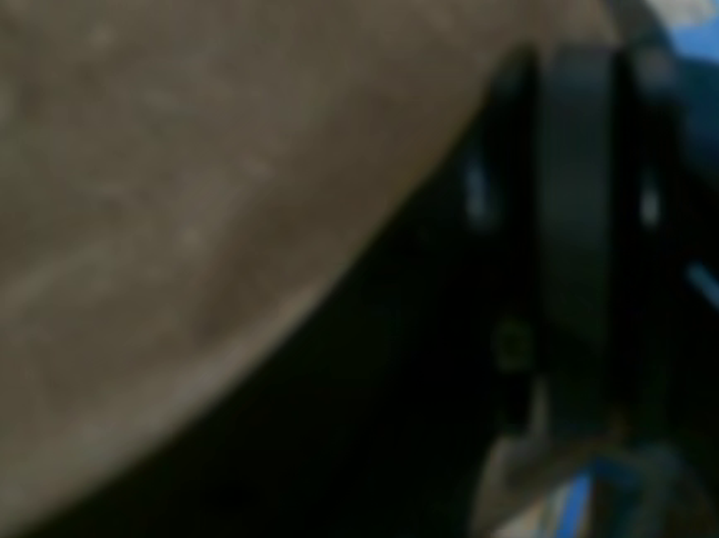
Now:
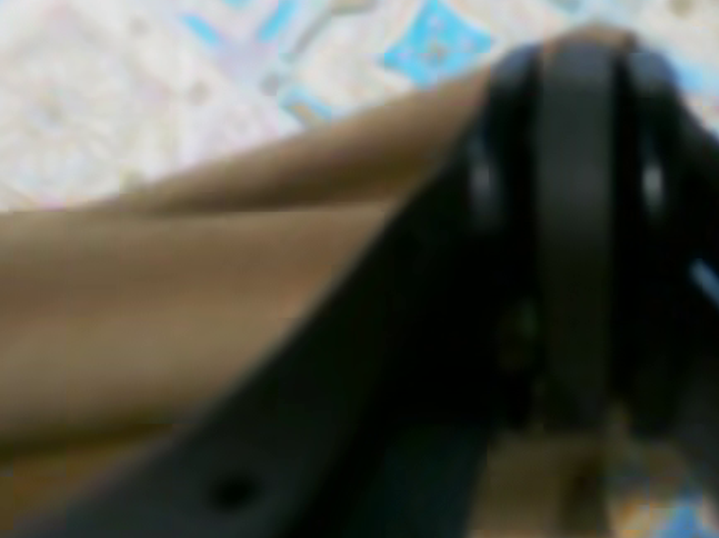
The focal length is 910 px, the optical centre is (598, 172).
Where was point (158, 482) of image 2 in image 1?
on the gripper
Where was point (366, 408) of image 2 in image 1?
on the gripper
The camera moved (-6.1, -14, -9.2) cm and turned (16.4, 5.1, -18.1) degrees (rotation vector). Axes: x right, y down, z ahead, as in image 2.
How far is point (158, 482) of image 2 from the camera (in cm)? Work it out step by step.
Match in image 1: it moves with the camera, so can't triangulate
Depth by eye ≈ 5.9 cm
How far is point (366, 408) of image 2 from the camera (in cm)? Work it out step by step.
Match in image 1: it moves with the camera, so can't triangulate
Depth by eye ≈ 6.7 cm
